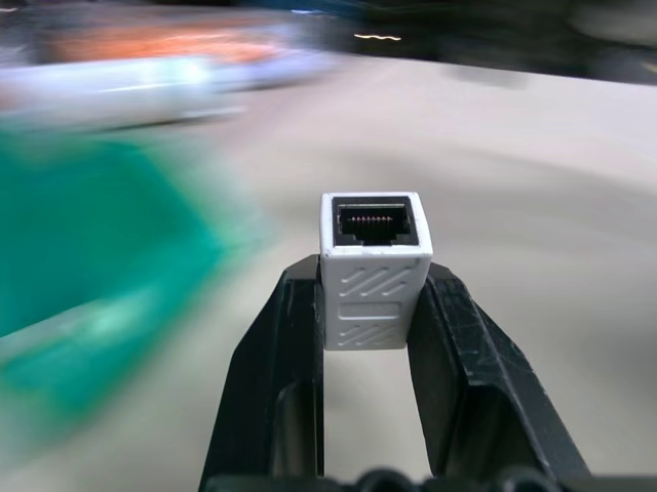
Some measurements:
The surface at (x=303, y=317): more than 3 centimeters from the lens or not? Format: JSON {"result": true}
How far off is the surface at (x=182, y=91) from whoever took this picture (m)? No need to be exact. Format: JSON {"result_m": 0.37}
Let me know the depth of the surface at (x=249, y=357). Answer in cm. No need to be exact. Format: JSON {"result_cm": 7}
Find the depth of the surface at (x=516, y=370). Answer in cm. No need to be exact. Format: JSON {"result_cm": 6}
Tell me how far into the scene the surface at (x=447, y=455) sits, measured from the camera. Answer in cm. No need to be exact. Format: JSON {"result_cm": 7}
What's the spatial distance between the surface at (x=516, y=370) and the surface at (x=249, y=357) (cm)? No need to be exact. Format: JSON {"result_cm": 4}
